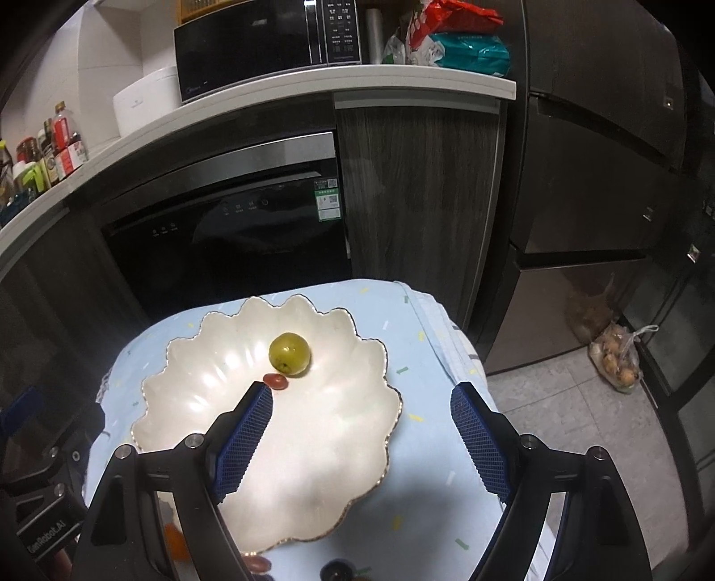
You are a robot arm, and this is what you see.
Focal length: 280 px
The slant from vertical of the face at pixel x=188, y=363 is 35 deg.
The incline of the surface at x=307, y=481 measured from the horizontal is 13 deg.
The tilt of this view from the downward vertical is 49 deg.
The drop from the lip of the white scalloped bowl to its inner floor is 5.9 centimetres.
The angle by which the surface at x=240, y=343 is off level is 44 deg.
